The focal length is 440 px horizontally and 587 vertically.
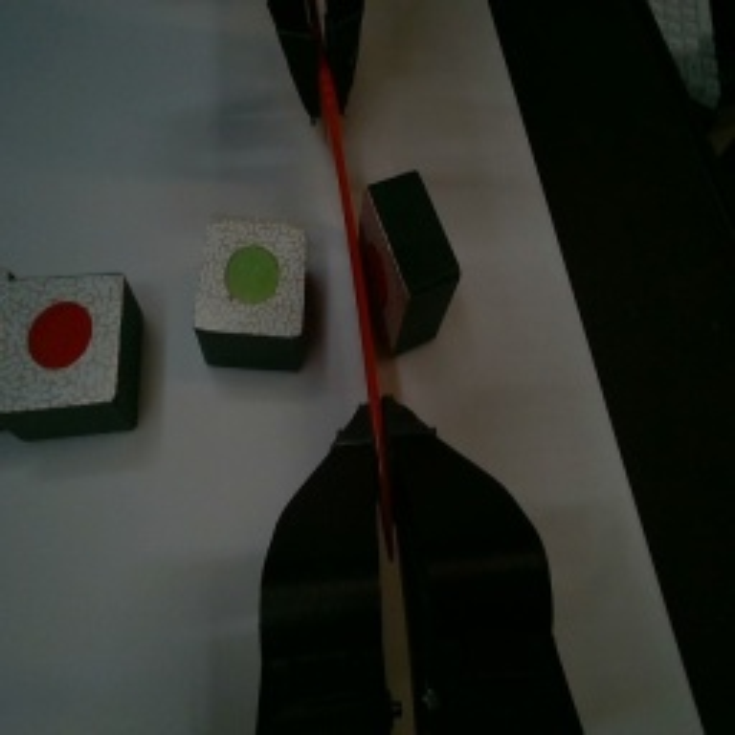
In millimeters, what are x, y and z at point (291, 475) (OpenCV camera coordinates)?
(-28, 27, 160)

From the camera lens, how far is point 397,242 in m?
0.15

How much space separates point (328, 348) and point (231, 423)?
42mm

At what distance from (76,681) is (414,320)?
0.455ft

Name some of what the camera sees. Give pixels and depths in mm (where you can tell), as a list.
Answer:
- knife (366, 317)
- dark sushi block (409, 254): 149 mm

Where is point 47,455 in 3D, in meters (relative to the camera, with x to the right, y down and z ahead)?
(-0.111, 0.021, 0.151)

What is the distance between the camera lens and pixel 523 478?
0.17 metres

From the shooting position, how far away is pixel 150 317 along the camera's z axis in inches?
6.63

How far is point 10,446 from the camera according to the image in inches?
5.93

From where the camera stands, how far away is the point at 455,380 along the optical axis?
0.17m

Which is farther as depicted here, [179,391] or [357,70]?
[357,70]

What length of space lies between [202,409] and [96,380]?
0.04m

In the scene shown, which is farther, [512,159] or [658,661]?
[512,159]

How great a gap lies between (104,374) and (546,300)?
0.17 metres

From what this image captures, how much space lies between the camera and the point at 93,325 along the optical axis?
146 mm

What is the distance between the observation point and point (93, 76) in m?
0.19

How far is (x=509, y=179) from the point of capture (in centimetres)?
19.8
